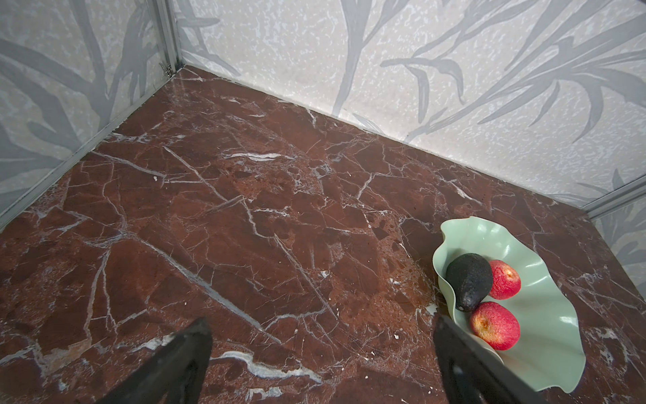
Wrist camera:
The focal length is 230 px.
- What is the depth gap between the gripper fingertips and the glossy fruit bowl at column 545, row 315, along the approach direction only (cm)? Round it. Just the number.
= 17
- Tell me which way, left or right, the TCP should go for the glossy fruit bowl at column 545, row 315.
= right
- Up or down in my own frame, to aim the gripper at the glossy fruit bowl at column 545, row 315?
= down
